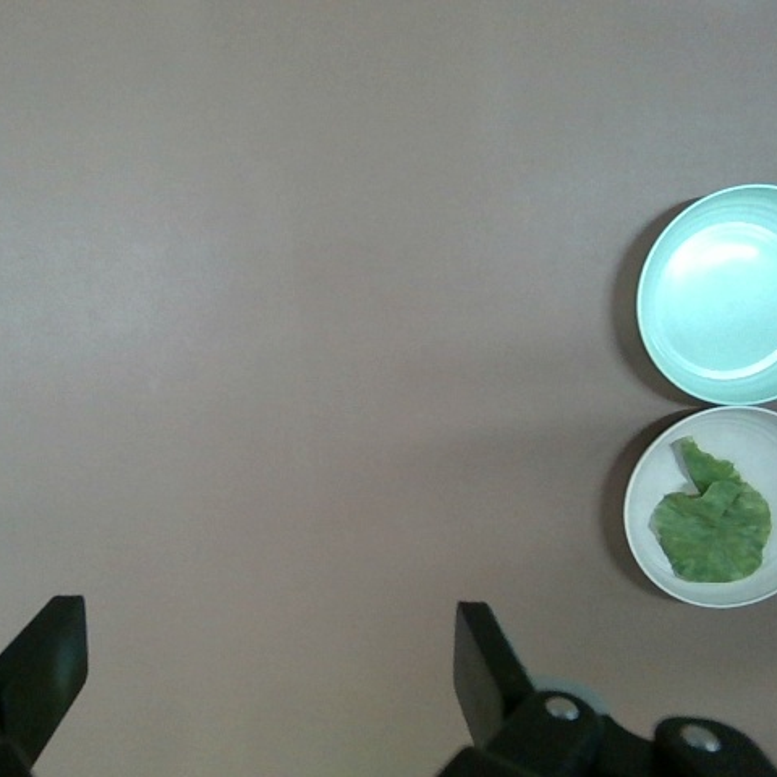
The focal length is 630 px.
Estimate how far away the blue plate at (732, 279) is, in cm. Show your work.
Physical size ≈ 19.4 cm
Edges: (730, 188), (730, 403)
Size in the image = 403 - 188 = 215 px
Depth = focal length × physical size / size in the image = 630 × 19.4 / 215 = 56.8 cm
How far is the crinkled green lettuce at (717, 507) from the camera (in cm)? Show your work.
Physical size ≈ 12.1 cm
Edges: (693, 580), (732, 464)
Size in the image = √((732 - 693)² + (580 - 464)²) = 122 px
Depth = focal length × physical size / size in the image = 630 × 12.1 / 122 = 62.5 cm
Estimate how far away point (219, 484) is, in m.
0.616
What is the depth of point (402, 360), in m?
0.599
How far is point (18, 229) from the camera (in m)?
0.587
